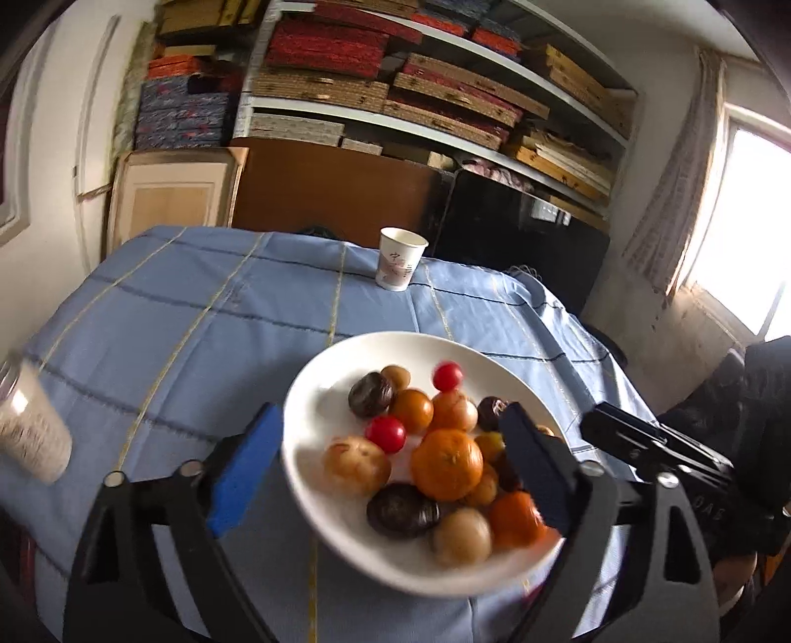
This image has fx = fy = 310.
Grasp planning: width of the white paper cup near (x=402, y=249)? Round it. 6 centimeters
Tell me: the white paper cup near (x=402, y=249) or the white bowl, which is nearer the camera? The white bowl
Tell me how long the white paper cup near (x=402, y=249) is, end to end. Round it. 10 centimeters
